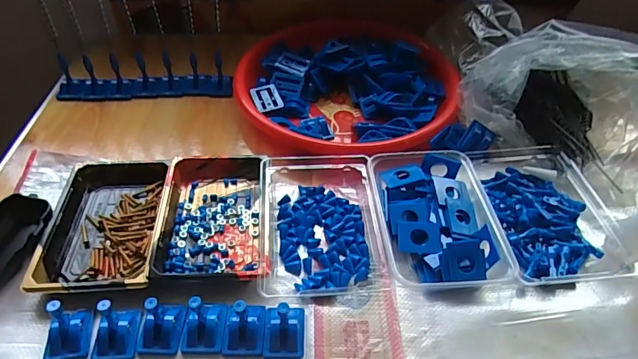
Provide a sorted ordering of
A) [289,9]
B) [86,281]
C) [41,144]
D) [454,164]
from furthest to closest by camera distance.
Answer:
1. [289,9]
2. [41,144]
3. [454,164]
4. [86,281]

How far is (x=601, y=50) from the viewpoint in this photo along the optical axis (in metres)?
0.524

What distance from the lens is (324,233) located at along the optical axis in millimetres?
464

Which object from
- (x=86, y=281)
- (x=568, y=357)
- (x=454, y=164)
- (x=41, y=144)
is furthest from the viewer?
(x=41, y=144)

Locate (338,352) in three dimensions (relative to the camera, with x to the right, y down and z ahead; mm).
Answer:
(16, 145, 372)

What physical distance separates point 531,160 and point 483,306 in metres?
0.203

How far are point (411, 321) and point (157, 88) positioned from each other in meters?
0.468

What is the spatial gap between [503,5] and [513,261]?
0.368 m

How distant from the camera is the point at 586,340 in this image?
0.380m

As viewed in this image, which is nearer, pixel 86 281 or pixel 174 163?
pixel 86 281

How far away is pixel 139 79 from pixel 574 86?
1.960 feet

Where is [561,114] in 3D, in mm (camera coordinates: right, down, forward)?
(296, -80, 542)

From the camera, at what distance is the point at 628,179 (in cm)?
51.6

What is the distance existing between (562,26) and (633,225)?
268mm

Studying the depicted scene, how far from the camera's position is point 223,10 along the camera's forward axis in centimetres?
73.8

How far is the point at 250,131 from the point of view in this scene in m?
0.570

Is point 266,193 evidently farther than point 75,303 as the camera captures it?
Yes

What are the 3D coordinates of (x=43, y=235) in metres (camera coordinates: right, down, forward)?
(-0.264, 0.054, 0.425)

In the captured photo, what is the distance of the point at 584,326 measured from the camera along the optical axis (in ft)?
1.259

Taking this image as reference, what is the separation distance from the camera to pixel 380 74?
0.604 meters

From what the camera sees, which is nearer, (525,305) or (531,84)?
(525,305)

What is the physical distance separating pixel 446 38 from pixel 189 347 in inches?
21.01

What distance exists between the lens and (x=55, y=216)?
0.445m
